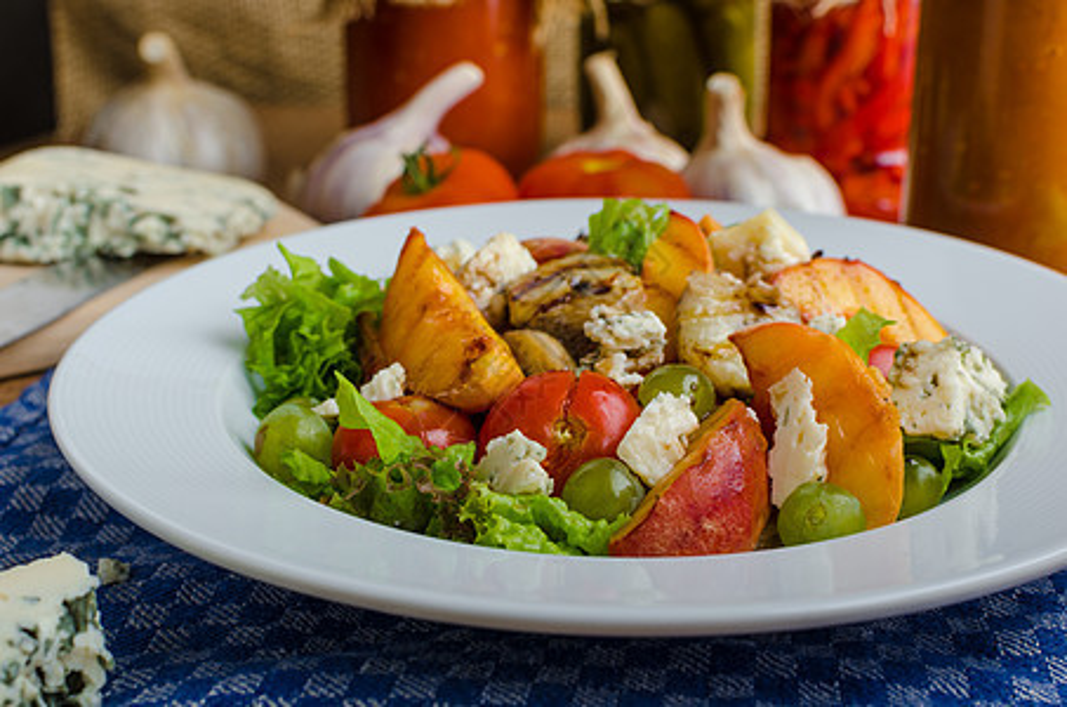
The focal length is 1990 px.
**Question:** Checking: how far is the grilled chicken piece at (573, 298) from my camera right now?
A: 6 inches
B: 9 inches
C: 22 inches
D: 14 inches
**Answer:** C

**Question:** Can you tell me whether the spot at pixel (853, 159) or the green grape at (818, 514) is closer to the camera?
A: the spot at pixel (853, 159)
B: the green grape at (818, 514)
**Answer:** B

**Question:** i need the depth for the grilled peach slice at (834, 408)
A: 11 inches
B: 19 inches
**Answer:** B

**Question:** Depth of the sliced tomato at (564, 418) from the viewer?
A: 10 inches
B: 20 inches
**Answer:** B

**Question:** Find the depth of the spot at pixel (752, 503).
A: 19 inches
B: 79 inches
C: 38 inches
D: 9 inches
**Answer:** A

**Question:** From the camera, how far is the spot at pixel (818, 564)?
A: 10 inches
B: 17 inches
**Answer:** B

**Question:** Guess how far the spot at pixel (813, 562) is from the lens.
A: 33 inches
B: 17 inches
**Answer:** B

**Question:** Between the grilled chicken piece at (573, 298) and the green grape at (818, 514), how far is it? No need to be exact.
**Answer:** 5 inches.

